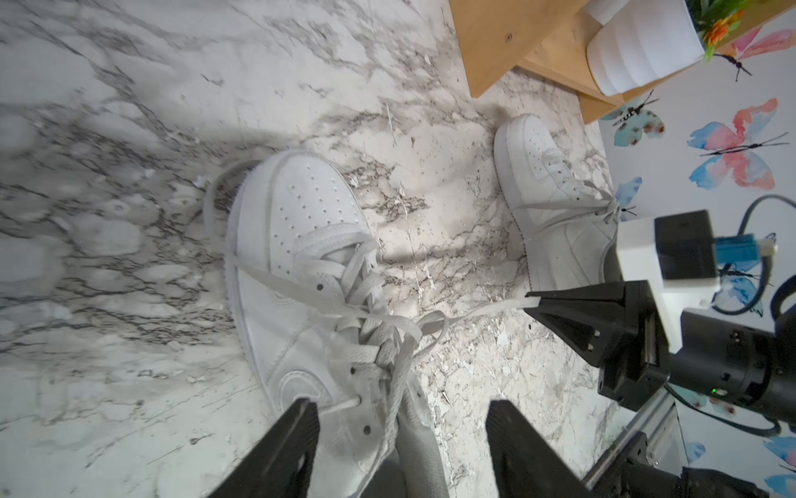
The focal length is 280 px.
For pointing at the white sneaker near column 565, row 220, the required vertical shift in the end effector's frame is down.
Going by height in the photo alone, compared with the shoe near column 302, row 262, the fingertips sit lower.
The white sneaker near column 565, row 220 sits 0.331 m from the gripper's fingertips.
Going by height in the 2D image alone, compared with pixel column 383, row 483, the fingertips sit higher.
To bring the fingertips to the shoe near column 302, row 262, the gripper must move 0.061 m to the left, 0.006 m up and 0.089 m forward.
